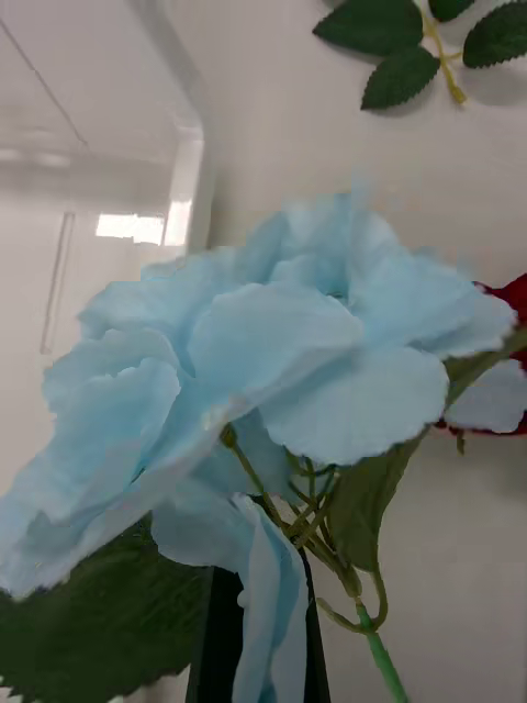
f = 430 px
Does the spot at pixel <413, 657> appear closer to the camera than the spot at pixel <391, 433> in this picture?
no
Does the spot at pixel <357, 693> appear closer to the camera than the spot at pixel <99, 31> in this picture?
no
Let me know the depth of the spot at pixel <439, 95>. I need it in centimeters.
23.8 cm
